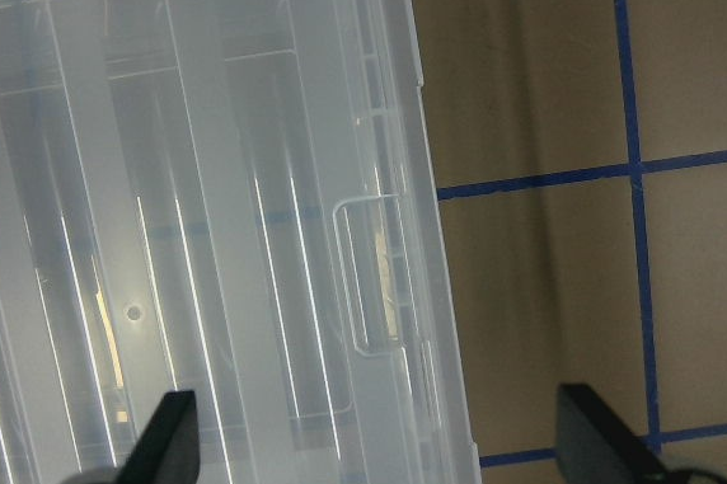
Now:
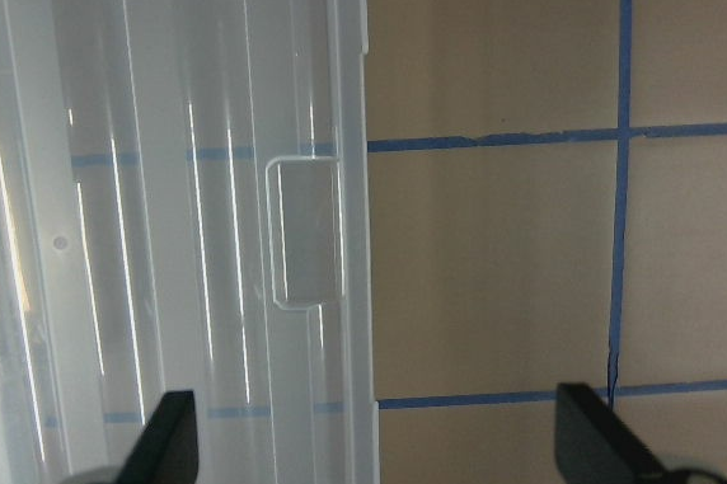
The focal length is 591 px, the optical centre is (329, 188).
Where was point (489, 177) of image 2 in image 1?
out of view
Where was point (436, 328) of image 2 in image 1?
out of view
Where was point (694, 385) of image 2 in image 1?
out of view
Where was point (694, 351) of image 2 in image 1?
out of view
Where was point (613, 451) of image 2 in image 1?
on the gripper
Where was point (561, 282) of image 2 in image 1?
out of view
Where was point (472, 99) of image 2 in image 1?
out of view
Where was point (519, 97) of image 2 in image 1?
out of view
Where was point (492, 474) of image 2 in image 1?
out of view
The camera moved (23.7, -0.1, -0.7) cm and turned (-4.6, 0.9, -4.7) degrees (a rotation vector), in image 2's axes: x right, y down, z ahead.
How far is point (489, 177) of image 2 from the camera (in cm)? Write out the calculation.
Same point in image 1: out of view, so can't triangulate
Depth by eye ≈ 50.3 cm
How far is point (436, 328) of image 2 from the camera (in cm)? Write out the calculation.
Same point in image 1: out of view, so can't triangulate
Depth by eye ≈ 52.8 cm
